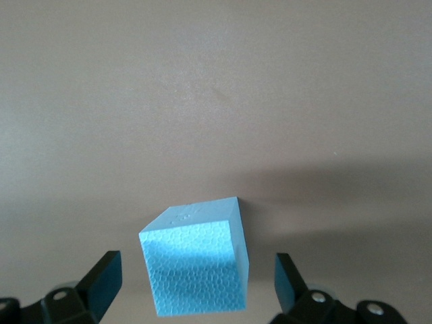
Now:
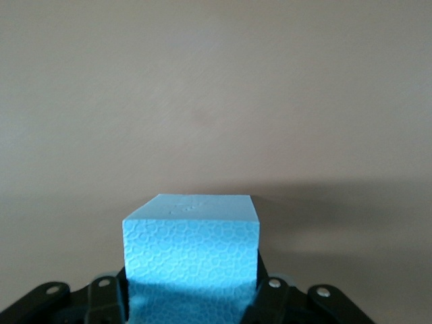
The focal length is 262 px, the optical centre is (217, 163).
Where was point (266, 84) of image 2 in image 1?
[271, 62]
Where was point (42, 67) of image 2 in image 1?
[81, 68]
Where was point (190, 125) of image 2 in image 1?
[209, 104]
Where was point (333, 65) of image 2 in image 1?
[328, 40]
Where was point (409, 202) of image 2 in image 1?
[403, 153]
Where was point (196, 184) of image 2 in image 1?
[218, 154]
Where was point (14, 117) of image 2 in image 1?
[62, 112]
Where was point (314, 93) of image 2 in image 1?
[313, 67]
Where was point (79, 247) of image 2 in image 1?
[126, 215]
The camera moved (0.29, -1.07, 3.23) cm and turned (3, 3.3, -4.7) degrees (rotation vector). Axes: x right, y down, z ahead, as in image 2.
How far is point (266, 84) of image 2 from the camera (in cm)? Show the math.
In image 1: (271, 62)
Lens distortion: small
With the camera's turn undone = (271, 62) rotated by (-3, -3.3, 4.7) degrees = (262, 82)
Parallax in x = 262 - 266 = -4 px, too small to triangulate
Depth by eye: about 16.9 cm
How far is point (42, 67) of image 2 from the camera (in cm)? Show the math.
In image 1: (81, 68)
Lens distortion: small
With the camera's turn undone = (81, 68) rotated by (-3, -3.3, 4.7) degrees = (72, 69)
Parallax in x = 72 - 42 = 30 px
Pixels from centre = 72 - 217 = -145 px
Depth = (focal length * move right - pixels from centre * move ahead) / parallax = (262 * 0.29 - (-145) * 3.23) / 30 = (75.98 - (-468.35)) / 30 = 544.33 / 30 = 18.1 cm
